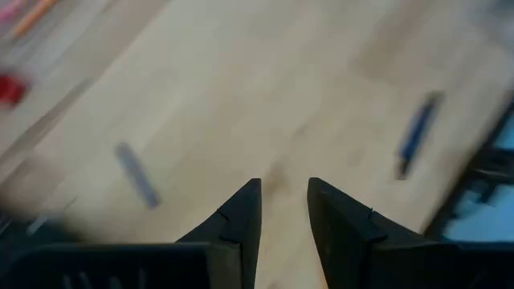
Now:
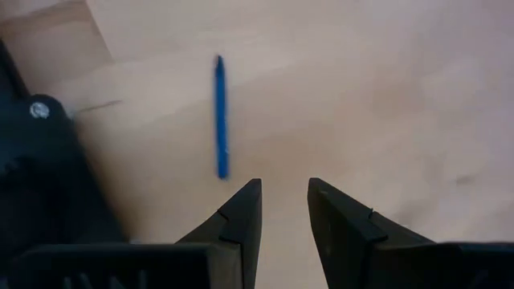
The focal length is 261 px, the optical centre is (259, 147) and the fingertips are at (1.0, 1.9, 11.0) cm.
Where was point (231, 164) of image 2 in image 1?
[158, 195]
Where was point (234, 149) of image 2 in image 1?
[155, 187]
